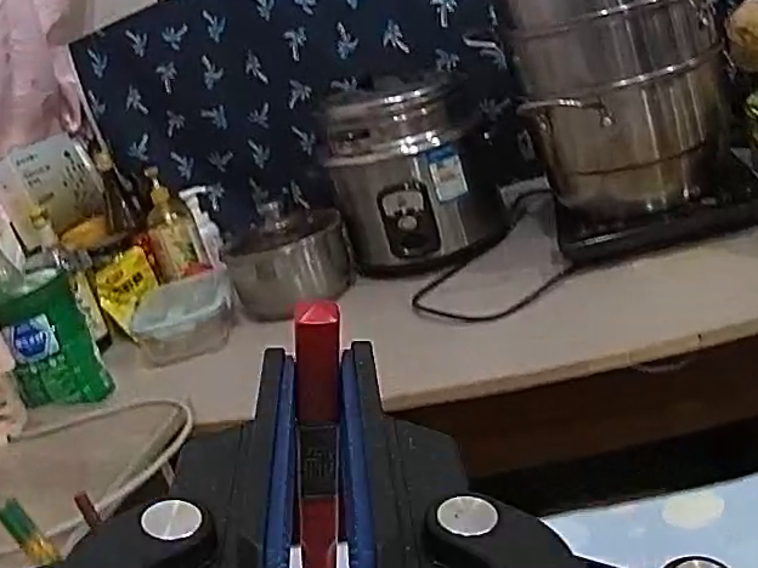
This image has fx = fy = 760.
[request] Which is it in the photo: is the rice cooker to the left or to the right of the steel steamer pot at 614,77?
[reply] left
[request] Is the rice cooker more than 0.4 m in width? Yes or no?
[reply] no
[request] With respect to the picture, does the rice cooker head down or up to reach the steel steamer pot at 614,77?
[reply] up
